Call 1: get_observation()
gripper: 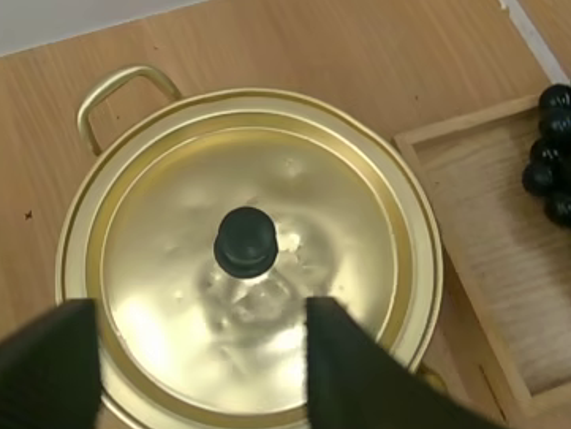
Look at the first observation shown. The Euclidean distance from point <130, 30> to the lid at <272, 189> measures 18.9 cm.
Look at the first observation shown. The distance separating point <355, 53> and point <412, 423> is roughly 35.9 cm.
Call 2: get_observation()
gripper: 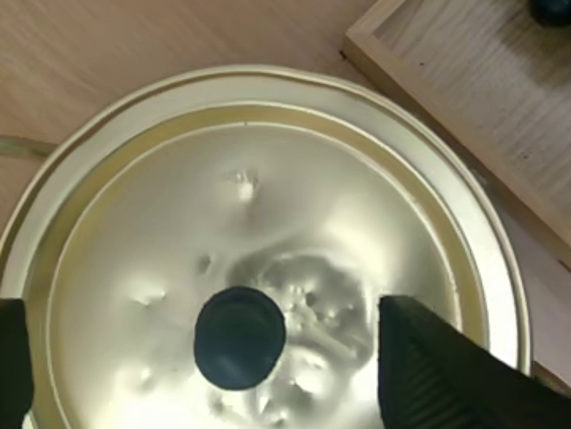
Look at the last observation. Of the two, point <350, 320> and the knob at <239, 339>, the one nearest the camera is the knob at <239, 339>.
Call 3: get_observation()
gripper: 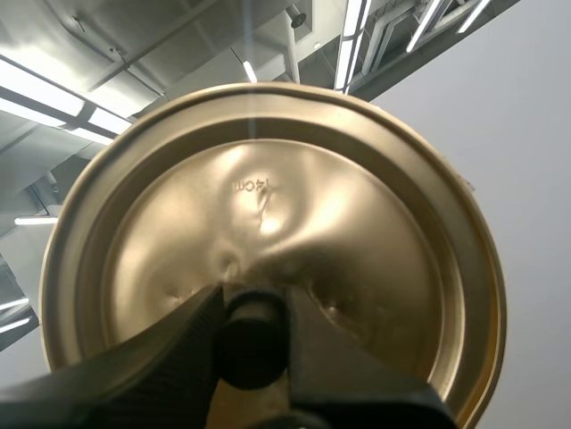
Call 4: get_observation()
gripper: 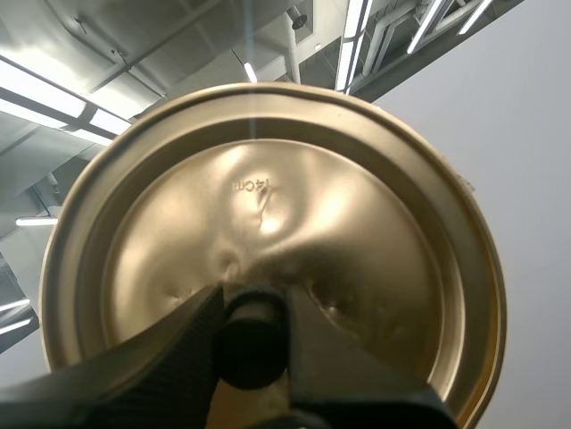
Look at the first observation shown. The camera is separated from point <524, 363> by 33.0 cm.
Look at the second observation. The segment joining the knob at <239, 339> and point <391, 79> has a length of 13.2 cm.
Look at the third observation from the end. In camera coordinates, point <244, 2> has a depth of 27.3 cm.
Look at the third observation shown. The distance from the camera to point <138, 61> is 194.3 cm.
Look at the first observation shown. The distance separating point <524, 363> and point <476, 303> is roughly 4.1 cm.
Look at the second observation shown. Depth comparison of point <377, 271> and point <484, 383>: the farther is point <377, 271>.
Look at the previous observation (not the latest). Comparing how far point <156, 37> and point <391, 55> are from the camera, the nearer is point <156, 37>.
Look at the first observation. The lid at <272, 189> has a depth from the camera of 29.1 cm.
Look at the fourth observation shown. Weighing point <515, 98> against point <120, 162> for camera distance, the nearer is point <120, 162>.
